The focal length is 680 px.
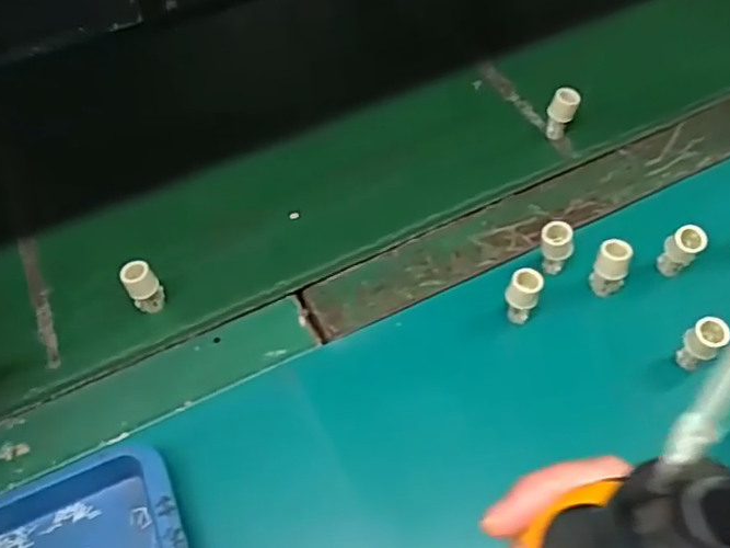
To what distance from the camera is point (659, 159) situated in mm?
527

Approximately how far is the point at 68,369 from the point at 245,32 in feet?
1.127

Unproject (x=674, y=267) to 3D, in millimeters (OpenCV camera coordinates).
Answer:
(210, -4, 457)

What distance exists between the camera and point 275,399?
426 millimetres

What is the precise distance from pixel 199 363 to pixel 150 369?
0.108 ft

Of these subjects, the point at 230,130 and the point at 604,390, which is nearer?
the point at 604,390

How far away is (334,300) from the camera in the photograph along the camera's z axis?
46.8 centimetres

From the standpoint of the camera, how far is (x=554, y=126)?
55.5 centimetres

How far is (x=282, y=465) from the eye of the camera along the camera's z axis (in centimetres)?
40.5

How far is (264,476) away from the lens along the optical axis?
1.316 ft

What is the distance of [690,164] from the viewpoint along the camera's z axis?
1.698 feet

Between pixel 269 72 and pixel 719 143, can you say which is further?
pixel 269 72

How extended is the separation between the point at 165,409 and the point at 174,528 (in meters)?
0.089

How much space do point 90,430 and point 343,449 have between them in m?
0.161

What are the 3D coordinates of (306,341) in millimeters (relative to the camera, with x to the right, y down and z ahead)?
(-39, 45, 455)

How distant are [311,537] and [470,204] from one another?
0.892 feet

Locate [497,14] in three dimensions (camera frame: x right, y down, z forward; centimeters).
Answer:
(16.5, -32.2, 84.3)

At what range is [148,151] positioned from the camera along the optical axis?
0.650 m

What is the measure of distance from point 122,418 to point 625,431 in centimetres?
32.7

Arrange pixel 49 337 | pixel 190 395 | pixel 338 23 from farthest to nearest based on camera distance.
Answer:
pixel 338 23 > pixel 49 337 > pixel 190 395

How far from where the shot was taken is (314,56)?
637 mm

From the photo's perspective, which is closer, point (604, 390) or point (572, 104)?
point (604, 390)

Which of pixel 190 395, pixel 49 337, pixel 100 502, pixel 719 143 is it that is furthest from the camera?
pixel 719 143
